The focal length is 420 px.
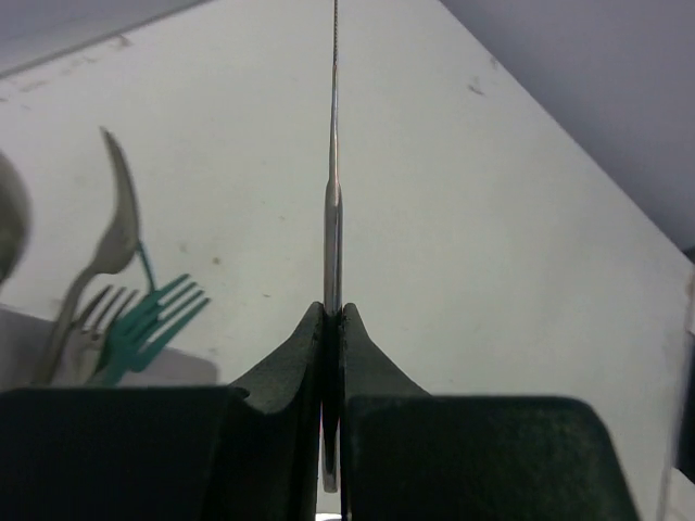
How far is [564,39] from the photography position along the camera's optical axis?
23.85 inches

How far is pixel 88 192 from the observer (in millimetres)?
309

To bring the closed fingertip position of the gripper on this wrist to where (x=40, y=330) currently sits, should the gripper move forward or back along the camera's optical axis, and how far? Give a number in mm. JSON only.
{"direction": "forward", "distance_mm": 33}

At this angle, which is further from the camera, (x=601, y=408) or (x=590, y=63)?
(x=590, y=63)

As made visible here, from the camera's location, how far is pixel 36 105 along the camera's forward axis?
0.32 m

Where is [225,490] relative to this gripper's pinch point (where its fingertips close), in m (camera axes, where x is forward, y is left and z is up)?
(-0.102, 0.006, 0.000)

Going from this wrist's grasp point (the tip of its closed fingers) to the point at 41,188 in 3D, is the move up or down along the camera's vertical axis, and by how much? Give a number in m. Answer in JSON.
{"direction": "up", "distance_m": 0.078}

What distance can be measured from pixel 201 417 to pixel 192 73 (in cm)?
42.1

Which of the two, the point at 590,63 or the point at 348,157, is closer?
the point at 348,157

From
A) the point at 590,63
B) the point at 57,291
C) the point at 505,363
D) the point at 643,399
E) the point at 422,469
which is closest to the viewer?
the point at 422,469

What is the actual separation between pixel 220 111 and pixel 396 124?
0.645ft

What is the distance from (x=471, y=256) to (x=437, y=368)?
5.30 inches

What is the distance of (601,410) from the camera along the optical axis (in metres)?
0.46

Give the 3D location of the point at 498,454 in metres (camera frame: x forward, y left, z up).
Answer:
(0.032, -0.011, -0.015)

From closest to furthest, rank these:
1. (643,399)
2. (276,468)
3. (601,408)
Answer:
(276,468), (601,408), (643,399)

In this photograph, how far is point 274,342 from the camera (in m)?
0.33

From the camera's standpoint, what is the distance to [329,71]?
1.530ft

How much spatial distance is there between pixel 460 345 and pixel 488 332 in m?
0.04

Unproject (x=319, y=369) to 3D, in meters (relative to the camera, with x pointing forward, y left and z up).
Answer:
(0.094, 0.008, -0.023)

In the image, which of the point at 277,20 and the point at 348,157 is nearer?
the point at 348,157

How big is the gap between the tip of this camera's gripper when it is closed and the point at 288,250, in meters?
0.22

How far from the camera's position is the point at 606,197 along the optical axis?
2.037ft

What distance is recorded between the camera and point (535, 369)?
0.43 m

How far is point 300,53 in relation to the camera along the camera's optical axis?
1.499 feet

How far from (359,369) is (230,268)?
0.26 meters

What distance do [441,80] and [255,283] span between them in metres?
0.38

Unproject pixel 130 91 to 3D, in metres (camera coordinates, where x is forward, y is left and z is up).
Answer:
(0.354, 0.189, 0.145)
